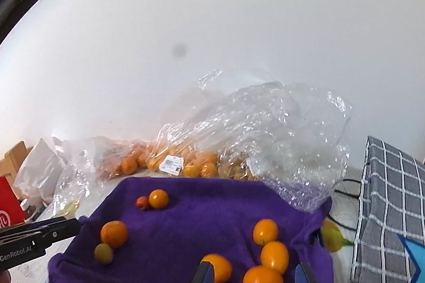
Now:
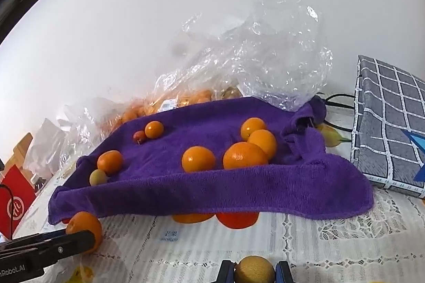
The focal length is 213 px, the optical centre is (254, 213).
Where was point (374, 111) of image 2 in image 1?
[377, 216]
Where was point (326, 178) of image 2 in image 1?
out of view
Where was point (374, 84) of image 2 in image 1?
[381, 180]
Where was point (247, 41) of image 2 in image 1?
[264, 113]
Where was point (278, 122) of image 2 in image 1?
[286, 217]
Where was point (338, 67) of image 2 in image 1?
[344, 141]
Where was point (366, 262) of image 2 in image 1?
out of view
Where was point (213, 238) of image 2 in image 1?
out of view
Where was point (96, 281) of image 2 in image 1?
out of view
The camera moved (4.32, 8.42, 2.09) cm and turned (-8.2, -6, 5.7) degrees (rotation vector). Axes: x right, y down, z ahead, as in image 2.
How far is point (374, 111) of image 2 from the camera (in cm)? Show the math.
Match in image 1: (377, 216)
Lens distortion: too large to triangulate
Depth by eye ≈ 22.3 cm
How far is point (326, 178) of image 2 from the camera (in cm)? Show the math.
Match in image 1: out of view, so can't triangulate
Depth by eye ≈ 14.7 cm
